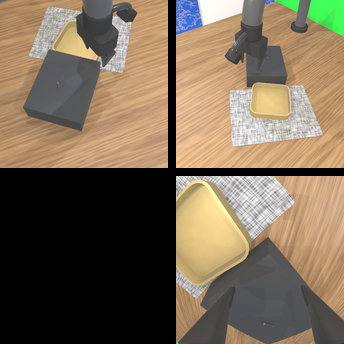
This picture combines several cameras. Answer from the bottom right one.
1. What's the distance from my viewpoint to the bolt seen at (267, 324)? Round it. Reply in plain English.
About 19 cm from the camera.
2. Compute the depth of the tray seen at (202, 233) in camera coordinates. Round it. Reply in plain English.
It's about 18 cm away.
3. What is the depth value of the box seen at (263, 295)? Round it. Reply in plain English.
Somewhere near 16 cm.
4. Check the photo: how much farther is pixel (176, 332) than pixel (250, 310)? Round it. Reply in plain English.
About 20 cm further away.
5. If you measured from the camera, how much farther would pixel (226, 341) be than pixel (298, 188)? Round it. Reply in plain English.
The gap is 21 cm.
